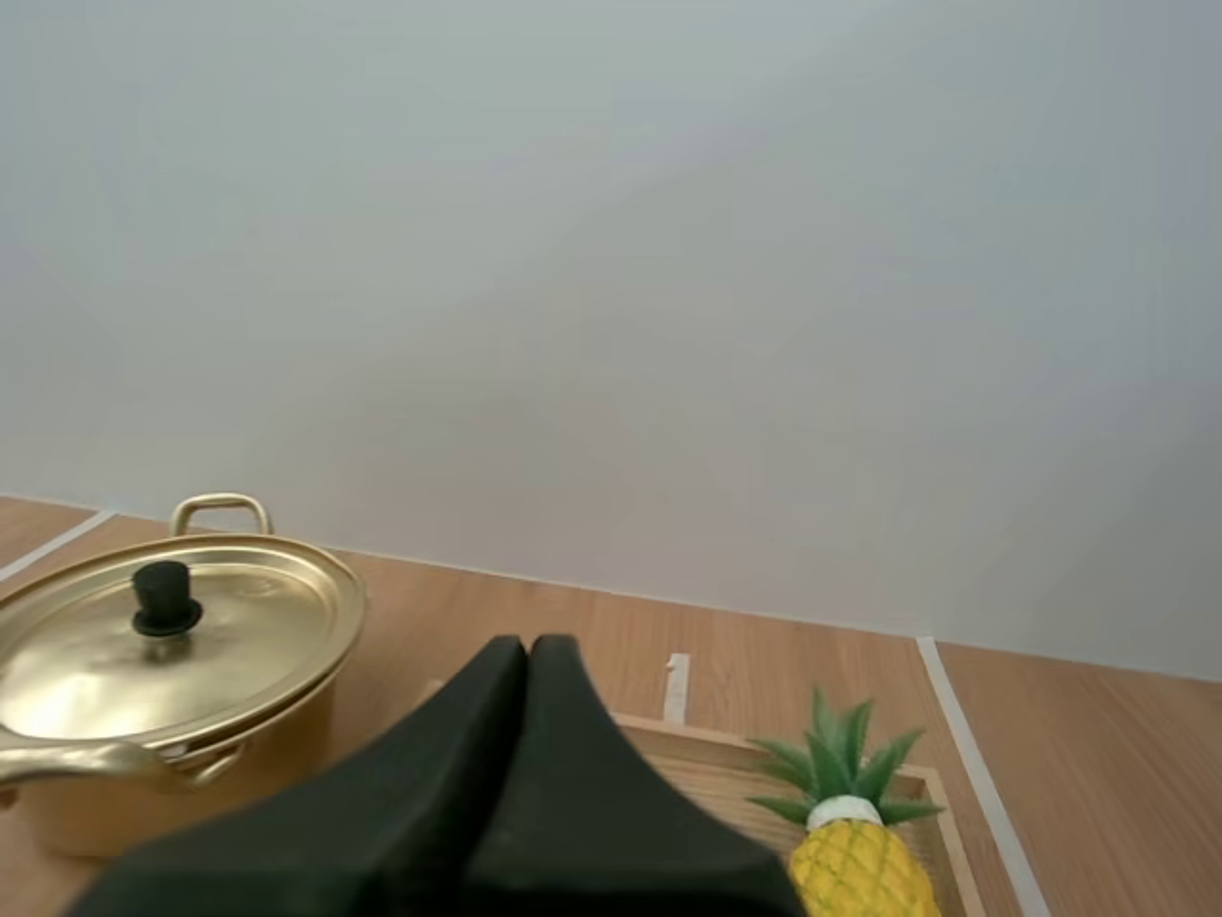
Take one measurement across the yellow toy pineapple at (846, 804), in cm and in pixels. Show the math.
True span ≈ 7.0 cm
Endpoints: (757, 804), (930, 804)
Apparent span = 930 − 757 = 173 px
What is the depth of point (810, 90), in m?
0.389
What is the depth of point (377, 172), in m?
0.440
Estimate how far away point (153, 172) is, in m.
0.460
